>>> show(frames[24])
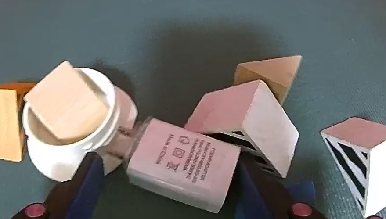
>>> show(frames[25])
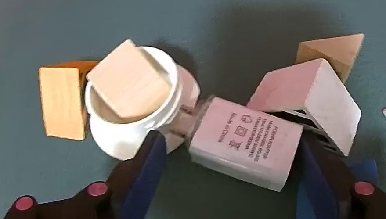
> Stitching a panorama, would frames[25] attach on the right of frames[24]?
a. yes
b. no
b
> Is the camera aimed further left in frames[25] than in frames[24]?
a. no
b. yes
b
